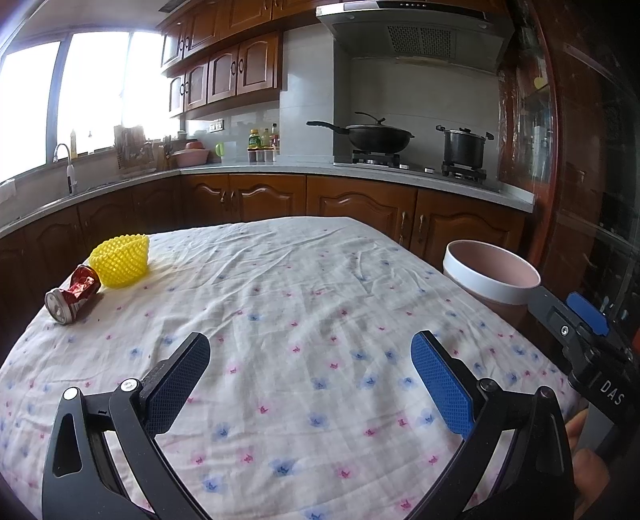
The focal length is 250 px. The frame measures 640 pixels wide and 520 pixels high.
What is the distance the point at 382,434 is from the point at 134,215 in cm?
148.9

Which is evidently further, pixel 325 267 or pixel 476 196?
pixel 476 196

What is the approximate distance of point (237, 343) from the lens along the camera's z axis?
22.2 cm

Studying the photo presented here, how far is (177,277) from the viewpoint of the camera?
13.14 inches

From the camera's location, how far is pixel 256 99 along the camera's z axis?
1375 millimetres

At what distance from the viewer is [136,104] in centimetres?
135.9

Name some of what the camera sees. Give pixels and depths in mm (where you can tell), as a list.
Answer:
- counter (360, 170): 874 mm
- crushed red can (72, 294)
- wok (374, 136): 978 mm
- yellow mesh fruit net (121, 261)
- white floral cloth (304, 304): 286 mm
- pot (464, 148): 834 mm

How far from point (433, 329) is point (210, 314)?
0.245 meters

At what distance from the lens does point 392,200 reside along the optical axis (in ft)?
2.839

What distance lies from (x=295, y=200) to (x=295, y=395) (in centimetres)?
96.5

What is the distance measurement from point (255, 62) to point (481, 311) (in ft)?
5.348

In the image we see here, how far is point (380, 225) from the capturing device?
92.8 cm

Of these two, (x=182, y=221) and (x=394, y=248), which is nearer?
(x=394, y=248)

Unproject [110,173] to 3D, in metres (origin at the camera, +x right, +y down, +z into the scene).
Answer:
(-1.349, -0.611, 1.200)

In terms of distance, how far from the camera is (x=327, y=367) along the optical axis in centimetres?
19.8

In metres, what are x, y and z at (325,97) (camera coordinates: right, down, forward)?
(0.090, -0.865, 1.080)

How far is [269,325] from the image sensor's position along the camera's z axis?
249 millimetres
